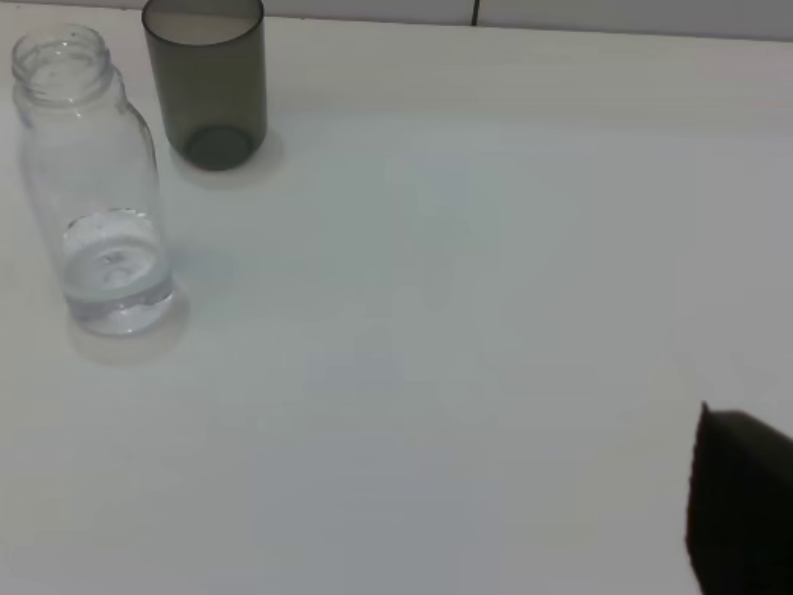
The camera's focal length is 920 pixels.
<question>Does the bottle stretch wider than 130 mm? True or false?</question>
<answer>false</answer>
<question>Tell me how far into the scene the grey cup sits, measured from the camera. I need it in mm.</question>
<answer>490</answer>
